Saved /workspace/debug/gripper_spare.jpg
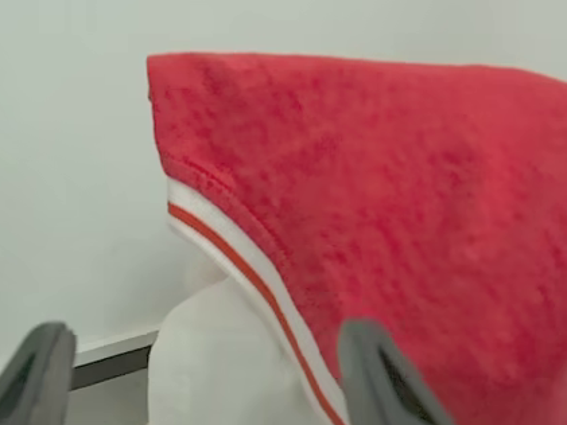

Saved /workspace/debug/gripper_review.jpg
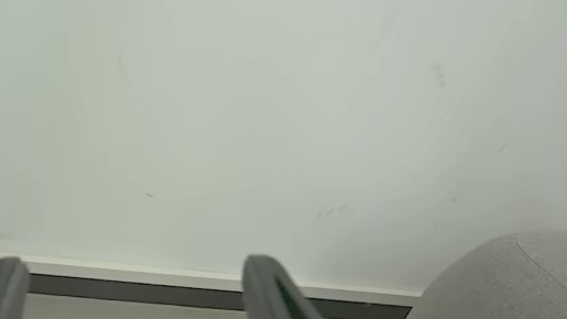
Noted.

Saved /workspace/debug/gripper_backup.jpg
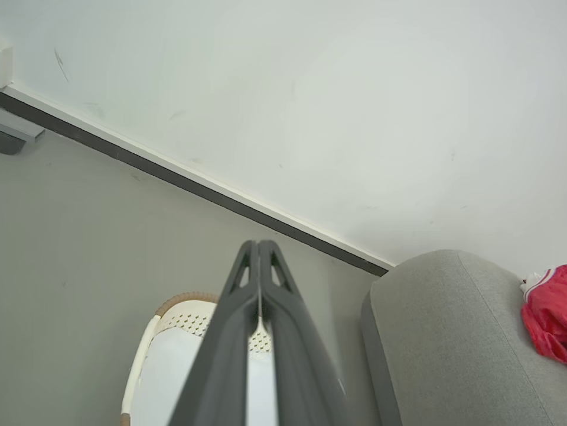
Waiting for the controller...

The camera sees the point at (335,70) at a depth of 62 cm.
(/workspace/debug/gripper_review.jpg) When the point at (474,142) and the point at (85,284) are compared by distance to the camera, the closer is the point at (85,284).
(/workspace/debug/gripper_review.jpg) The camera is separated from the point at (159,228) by 78 cm.
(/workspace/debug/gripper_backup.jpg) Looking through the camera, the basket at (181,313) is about 43 cm away.
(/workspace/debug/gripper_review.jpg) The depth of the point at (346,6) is 74 cm.
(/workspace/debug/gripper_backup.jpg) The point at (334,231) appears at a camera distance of 91 cm.
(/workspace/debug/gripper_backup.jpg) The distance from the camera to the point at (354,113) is 68 cm.
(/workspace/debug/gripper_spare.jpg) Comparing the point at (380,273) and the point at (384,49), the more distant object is the point at (384,49).
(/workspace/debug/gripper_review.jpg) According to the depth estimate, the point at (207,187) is 78 cm from the camera.
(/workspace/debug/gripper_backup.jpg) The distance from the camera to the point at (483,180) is 80 cm.
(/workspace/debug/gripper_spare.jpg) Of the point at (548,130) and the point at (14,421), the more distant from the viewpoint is the point at (548,130).
